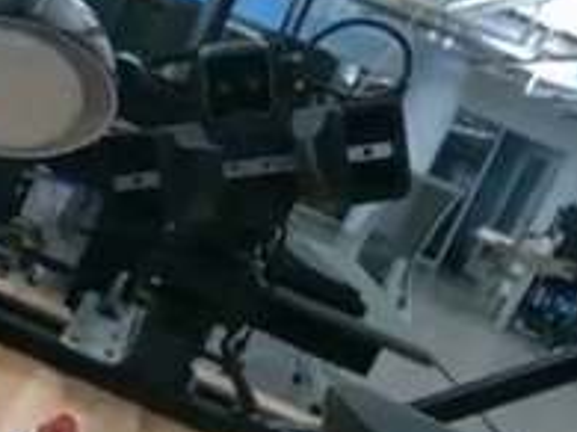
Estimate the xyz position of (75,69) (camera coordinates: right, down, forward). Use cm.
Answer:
(-12.4, -8.5, 54.9)

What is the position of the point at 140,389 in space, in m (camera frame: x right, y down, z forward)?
(-0.113, 0.132, 0.721)

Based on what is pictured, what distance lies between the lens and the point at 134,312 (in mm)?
818

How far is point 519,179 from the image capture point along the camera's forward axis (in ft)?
15.641

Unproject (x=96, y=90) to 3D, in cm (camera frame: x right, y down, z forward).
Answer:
(-11.3, -7.4, 55.8)

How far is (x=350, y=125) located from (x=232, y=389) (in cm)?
27.7

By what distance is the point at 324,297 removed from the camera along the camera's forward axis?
111.8 centimetres

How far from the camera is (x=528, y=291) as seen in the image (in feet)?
14.772

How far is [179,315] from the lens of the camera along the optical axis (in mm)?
753

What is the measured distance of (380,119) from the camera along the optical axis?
1.969ft

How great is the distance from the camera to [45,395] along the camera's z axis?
0.671m

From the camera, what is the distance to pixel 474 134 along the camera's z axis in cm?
477.1

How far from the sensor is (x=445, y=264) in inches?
183.38
